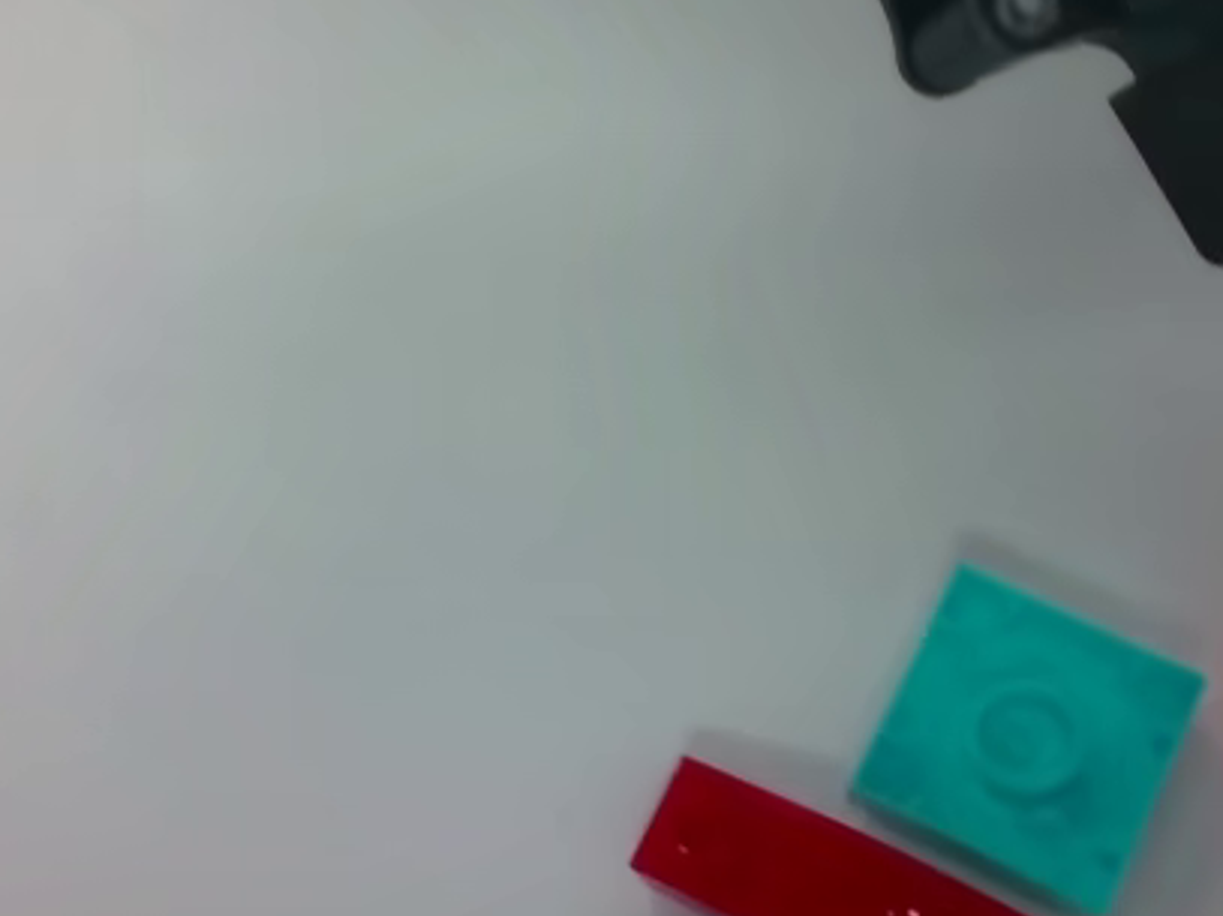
line length the long dark red block located at <848, 905> to the flat teal block located at <1026, 734>: 29 mm
viewer distance to the flat teal block located at <1026, 734>: 215 mm
grip width for the flat teal block located at <1026, 734>: 32 mm
